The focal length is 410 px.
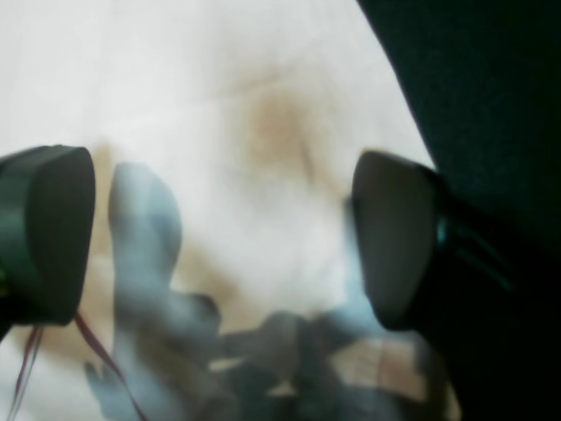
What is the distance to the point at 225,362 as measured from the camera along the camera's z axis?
129 millimetres

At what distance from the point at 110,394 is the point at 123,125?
0.093 metres

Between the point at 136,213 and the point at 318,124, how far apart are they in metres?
0.063

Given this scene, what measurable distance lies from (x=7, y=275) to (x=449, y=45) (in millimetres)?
113

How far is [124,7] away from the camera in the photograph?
120 millimetres

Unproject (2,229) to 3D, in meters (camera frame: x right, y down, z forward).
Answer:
(-0.045, 0.003, 0.061)

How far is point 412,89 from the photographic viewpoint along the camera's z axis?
115mm

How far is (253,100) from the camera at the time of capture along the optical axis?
0.393 ft

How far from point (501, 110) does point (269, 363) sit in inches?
3.68

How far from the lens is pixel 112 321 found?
0.439 ft

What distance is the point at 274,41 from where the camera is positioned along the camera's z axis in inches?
4.62

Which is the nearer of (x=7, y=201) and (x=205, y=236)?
(x=7, y=201)

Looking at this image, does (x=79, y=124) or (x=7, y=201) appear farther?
(x=79, y=124)

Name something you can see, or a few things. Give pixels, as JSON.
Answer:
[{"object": "thin red wire", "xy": [130, 385]}]

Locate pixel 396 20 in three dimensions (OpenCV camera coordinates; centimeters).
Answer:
(2.9, -4.9, 11.2)

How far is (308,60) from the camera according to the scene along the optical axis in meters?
0.117

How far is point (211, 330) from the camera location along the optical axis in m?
0.129
